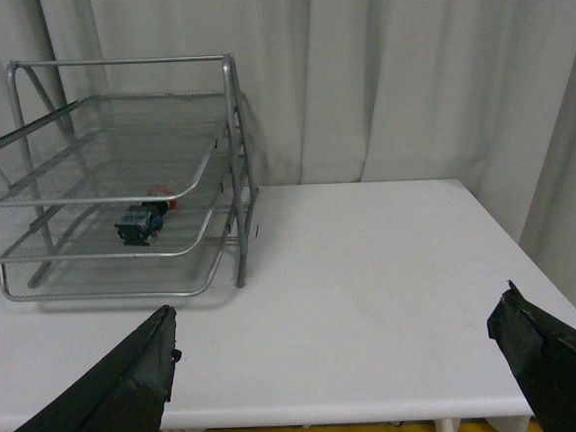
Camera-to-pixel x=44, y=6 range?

0.570 m

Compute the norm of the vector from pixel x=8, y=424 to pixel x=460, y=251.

0.569 m

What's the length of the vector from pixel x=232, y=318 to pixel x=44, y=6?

0.528 m

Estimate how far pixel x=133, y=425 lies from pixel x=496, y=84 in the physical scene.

0.740 m

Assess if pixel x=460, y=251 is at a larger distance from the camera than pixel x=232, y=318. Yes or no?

Yes

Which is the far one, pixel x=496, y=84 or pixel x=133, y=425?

Pixel x=496, y=84

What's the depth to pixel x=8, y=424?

0.363 m

